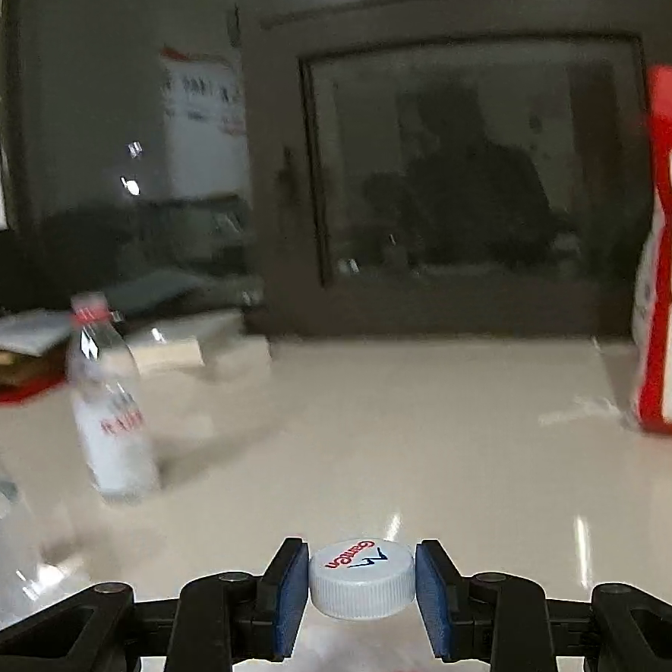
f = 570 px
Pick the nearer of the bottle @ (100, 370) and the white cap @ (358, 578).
the white cap

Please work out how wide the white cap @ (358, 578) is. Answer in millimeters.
24 millimeters

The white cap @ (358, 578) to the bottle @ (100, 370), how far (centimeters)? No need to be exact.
37 centimeters

